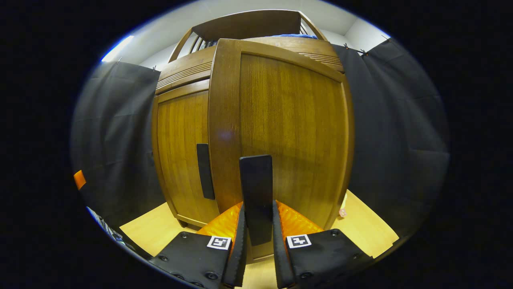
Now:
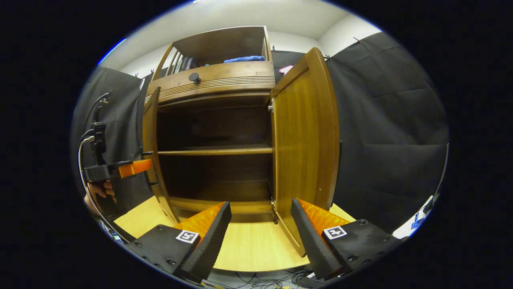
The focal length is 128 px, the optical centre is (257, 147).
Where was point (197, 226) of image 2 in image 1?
on the gripper
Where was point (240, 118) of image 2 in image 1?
hidden
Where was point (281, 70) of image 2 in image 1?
hidden
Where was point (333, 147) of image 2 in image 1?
moved
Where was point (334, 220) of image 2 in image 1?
on the gripper
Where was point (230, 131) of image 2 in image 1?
hidden
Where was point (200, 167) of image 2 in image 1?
hidden
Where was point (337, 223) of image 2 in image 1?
on the gripper
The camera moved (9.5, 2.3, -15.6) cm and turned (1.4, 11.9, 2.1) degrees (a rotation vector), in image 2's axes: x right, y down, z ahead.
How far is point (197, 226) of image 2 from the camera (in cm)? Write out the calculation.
Same point in image 1: it moves with the camera, so can't triangulate
Estimated depth ~ 8.1 cm
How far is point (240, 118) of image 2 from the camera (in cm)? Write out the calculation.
Same point in image 1: hidden, so can't triangulate
Estimated depth ~ 74.3 cm
